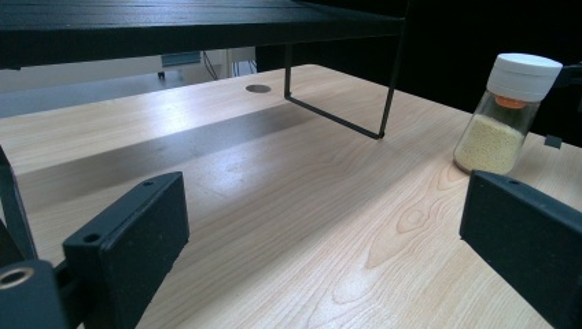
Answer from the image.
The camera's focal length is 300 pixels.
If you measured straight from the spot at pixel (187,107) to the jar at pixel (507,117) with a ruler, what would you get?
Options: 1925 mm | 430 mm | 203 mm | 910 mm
430 mm
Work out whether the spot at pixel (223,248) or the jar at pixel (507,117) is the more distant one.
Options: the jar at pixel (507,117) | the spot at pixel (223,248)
the jar at pixel (507,117)
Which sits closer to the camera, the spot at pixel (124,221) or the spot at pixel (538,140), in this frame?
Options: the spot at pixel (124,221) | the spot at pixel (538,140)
the spot at pixel (124,221)
